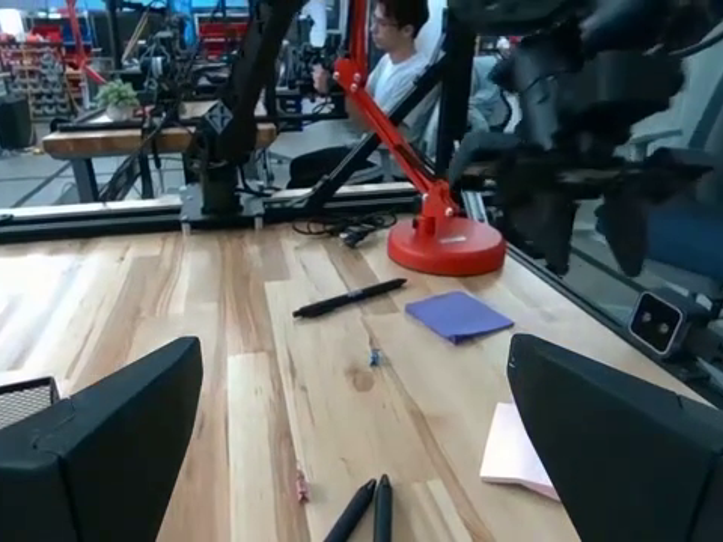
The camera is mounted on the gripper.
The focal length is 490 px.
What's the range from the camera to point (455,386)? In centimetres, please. It's about 40.5 cm away.
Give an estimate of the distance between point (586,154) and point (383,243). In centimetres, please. I get 37.1 cm.
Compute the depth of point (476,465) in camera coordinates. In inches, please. Close to 12.9 in.
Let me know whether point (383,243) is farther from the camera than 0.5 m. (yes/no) yes
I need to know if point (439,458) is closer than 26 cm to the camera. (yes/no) no
